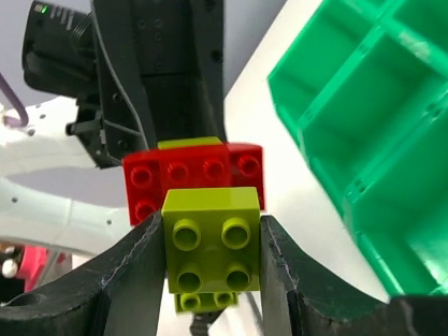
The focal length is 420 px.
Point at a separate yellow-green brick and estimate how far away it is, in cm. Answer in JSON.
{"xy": [212, 240], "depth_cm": 13.8}
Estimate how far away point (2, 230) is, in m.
0.506
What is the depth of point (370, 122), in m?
0.481
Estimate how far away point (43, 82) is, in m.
0.338
